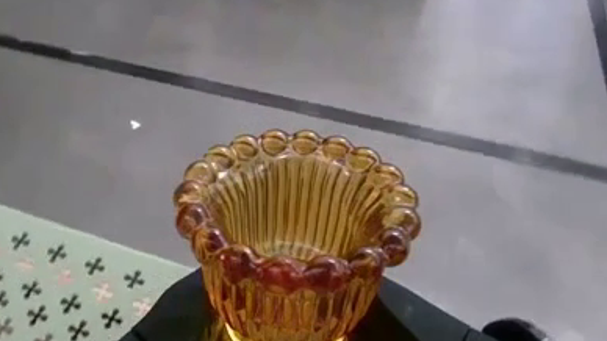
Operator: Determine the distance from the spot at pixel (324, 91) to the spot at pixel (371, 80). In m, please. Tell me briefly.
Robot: They're about 0.20 metres apart.
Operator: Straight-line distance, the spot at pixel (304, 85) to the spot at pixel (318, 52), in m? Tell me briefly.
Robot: Roughly 0.23 metres in a straight line.
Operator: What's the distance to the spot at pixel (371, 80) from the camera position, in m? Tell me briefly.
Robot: It's about 1.96 metres away.
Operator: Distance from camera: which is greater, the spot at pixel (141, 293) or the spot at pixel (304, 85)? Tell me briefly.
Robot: The spot at pixel (304, 85).
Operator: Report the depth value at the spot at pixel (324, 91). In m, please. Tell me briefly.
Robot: It's about 1.88 metres away.
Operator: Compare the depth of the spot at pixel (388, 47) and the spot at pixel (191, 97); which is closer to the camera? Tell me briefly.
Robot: The spot at pixel (191, 97) is closest.
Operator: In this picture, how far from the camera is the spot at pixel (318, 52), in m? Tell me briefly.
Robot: Somewhere near 2.06 metres.
